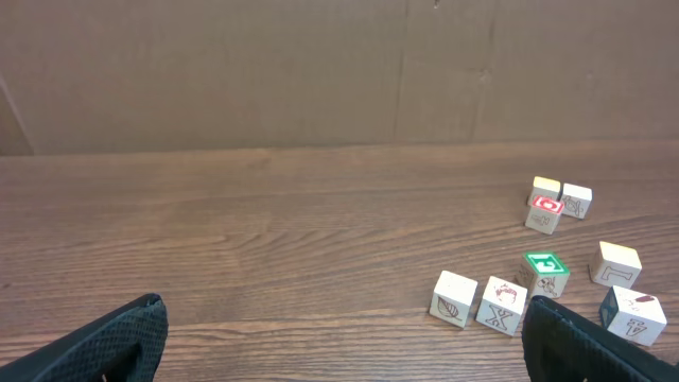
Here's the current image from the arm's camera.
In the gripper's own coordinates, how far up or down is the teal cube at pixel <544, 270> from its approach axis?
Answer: 12.4 cm down
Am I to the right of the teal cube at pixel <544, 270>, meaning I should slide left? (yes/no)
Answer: No
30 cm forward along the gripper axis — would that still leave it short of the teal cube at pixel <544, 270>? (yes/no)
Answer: No
